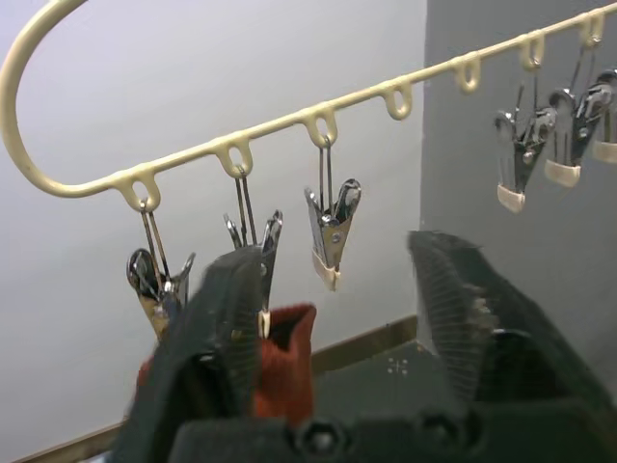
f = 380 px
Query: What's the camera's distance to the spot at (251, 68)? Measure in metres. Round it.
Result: Around 0.77 m.
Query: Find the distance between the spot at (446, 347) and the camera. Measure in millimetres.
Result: Roughly 81 mm.
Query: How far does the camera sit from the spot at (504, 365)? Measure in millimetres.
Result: About 69 mm from the camera.
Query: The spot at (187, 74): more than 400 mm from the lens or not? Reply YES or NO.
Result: YES
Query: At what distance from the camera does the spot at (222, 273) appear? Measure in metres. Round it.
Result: I'd estimate 0.09 m.
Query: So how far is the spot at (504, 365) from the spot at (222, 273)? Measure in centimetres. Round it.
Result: Roughly 6 cm in a straight line.
